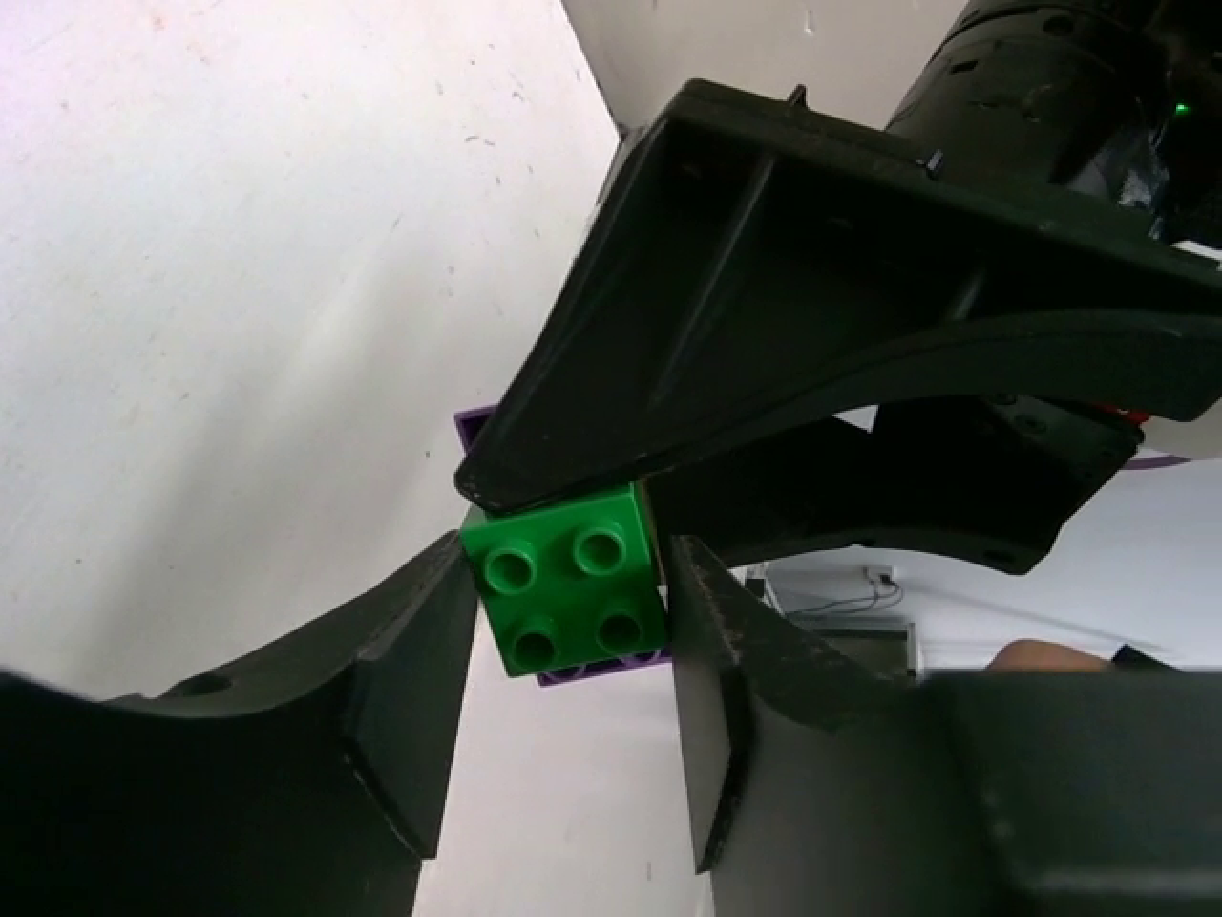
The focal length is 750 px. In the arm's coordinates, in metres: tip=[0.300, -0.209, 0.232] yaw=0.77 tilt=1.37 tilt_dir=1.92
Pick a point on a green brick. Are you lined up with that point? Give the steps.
Green brick: at (566, 581)
Going straight down, the gripper lands at: (569, 550)
Error right in the image ≈ -0.014 m
Error up in the image ≈ -0.007 m
Image right, in the arm's axes = (cos(yaw), sin(yaw)) = (cos(0.77), sin(0.77)) = (0.718, 0.696)
Image up, in the arm's axes = (-sin(yaw), cos(yaw)) = (-0.696, 0.718)
Move = error right · image right + error up · image up = -0.014 · (0.718, 0.696) + (-0.007) · (-0.696, 0.718) = (-0.005, -0.015) m
Target = tip + move = (0.300, -0.209) + (-0.005, -0.015) = (0.295, -0.224) m
Length of the move = √((-0.005)² + (-0.015)²) = 0.016 m
Lined up (within 0.02 m)? 0.016 < 0.02, so yes
